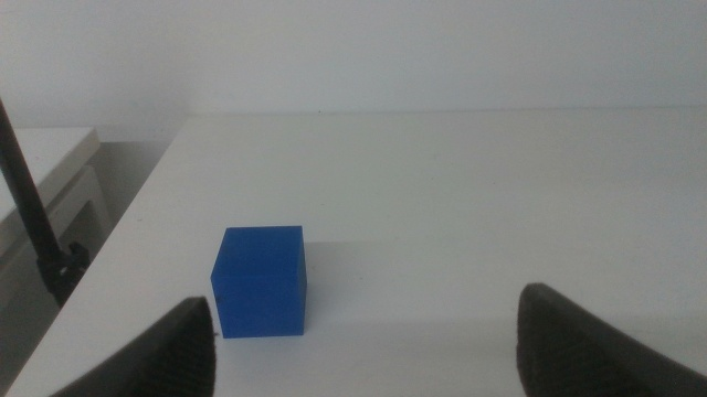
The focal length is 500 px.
Operator: What lateral offset do the fingertips have to make up to be aligned with the small matte deep-blue cube at (259, 275) (cm)? Digits only. Count right as positive.
Robot: -6.0
Operator: How far in front of the tool tip does the dark rod at (16, 171) sit along the approach axis, ignoring sideways offset (cm)? Digits only.
Robot: 31.0
Operator: How far past the fingertips, in the pointing direction, is the small matte deep-blue cube at (259, 275) (cm)? Digits only.
Robot: 16.0
Operator: In this wrist-cam shot, is the dark rod at (16, 171) on the left or the right side of the fingers?
Robot: left
